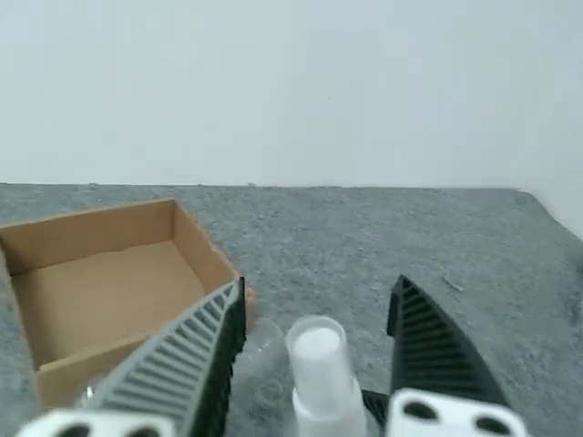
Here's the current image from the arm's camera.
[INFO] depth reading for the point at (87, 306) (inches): 15.5
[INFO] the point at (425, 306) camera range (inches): 4.1
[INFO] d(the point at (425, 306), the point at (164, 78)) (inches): 19.9
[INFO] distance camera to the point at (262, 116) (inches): 23.6
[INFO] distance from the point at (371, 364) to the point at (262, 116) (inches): 14.6
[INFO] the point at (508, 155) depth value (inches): 31.7
